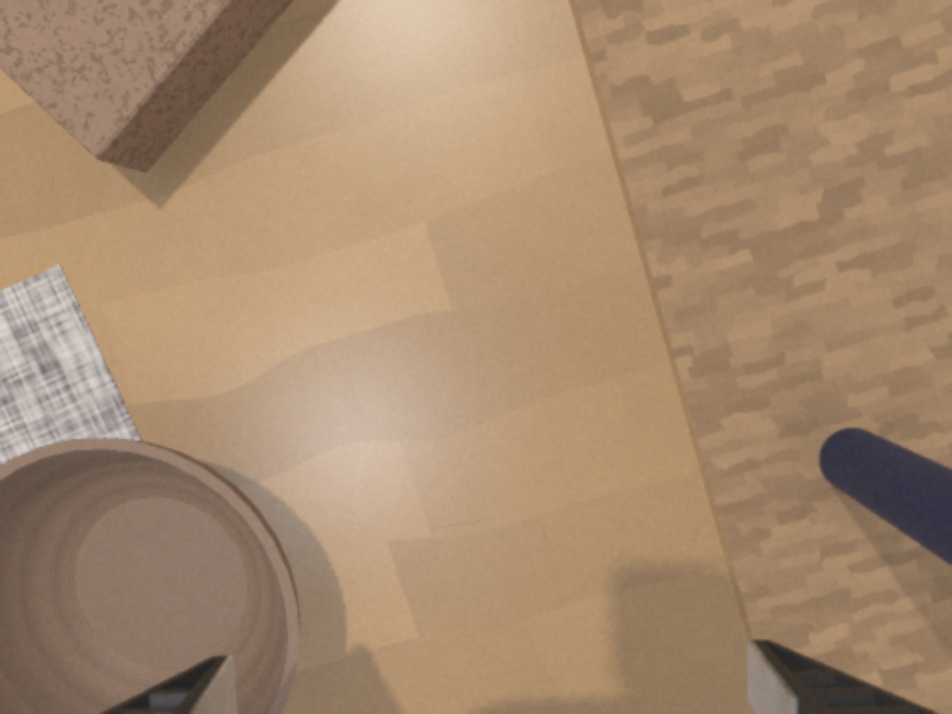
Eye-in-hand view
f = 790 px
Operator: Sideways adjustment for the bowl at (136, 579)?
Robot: 10.5 cm to the left.
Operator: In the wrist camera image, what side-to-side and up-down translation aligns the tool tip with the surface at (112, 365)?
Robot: 11.1 cm to the left; 5.6 cm up.
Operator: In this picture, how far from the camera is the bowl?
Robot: Roughly 23.6 cm.
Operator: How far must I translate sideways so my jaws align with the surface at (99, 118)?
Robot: 9.8 cm to the left.
